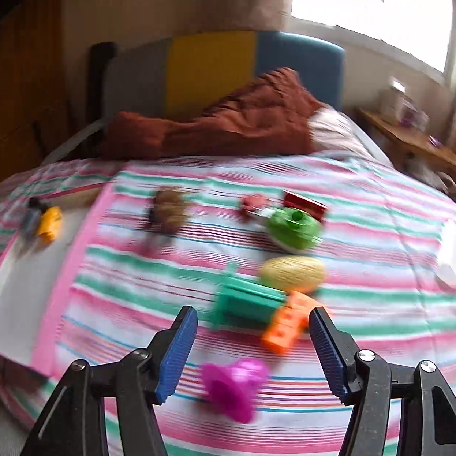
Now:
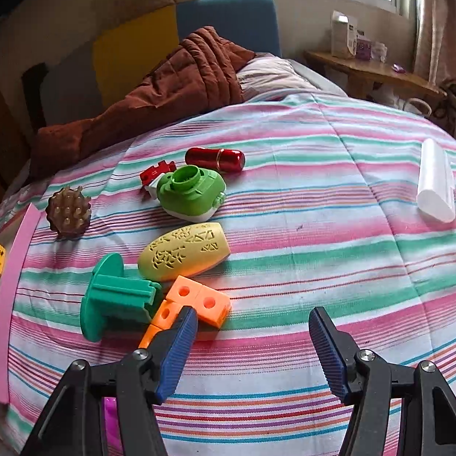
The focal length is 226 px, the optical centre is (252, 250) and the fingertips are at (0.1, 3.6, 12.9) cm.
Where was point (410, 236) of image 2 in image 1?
[429, 293]
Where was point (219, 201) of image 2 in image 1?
[313, 242]
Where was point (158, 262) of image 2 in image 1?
[280, 279]
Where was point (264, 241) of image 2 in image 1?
[341, 278]
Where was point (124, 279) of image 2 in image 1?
[257, 286]
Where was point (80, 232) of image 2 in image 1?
[175, 230]
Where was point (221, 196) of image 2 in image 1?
[315, 239]
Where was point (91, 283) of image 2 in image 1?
[223, 283]
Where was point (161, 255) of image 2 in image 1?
[283, 273]
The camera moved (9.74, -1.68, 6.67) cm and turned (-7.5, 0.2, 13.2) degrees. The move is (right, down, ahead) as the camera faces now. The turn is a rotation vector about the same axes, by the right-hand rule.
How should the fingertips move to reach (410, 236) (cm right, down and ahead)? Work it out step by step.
Same point in image 1: (429, 293)
Lens distortion: too large to triangulate
Estimated depth ≈ 17.6 cm
Right of the camera ≈ 15.0 cm
Down from the camera ≈ -1.4 cm
Offset = (right, down, depth) − fingertips = (15.0, -1.4, 17.6) − (0.1, 3.6, 12.9) = (14.9, -5.0, 4.7) cm
Between the fingers? no
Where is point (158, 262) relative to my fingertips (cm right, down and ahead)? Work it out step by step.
Same point in image 1: (280, 279)
Lens distortion: small
Without the rotation = (280, 279) rotated by (7.5, -0.2, -13.2) degrees = (281, 243)
Disparity in x = 281 − 158 = 123 px
Pixels from centre = 281 − 252 = 29 px
Depth = (focal length × move right − pixels from centre × move ahead) / disparity = (226 × 9.74 − 29 × 6.67) / 123 = (2201.24 − 193.43) / 123 = 2007.81 / 123 = 16.3 cm
Right of the camera ≈ -7.3 cm
Down from the camera ≈ 0.9 cm
Offset = (right, down, depth) − fingertips = (-7.3, 0.9, 16.3) − (0.1, 3.6, 12.9) = (-7.4, -2.7, 3.4) cm
Between the fingers? no
